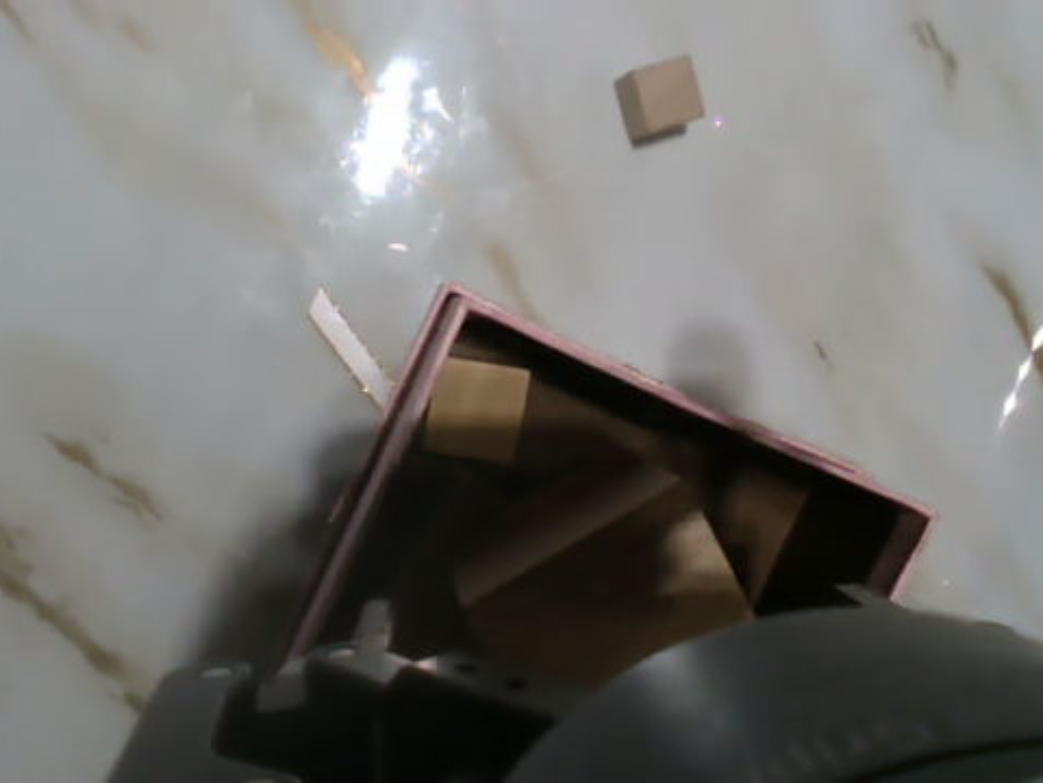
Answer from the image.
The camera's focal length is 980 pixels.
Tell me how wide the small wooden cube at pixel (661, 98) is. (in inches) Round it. 1 in.
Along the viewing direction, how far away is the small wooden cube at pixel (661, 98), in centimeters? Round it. 31 cm.
